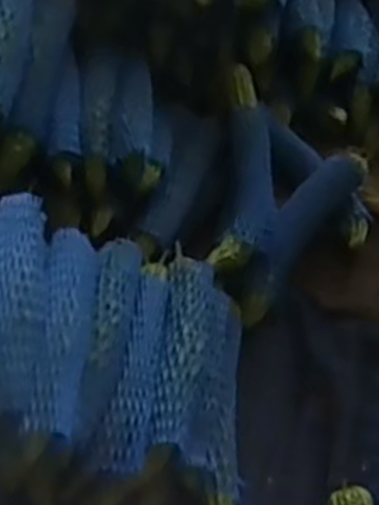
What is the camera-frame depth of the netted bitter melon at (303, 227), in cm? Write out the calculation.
Edge pixels: (359, 160), (241, 316)
Physical size parallel to the image plane ≈ 26.1 cm
Apparent size = √((359 − 241)² + (316 − 160)²) = 196 px
Focal length ≈ 790 px
Distance = focal length × physical size / apparent size = 790 × 26.1 / 196 = 105.2 cm
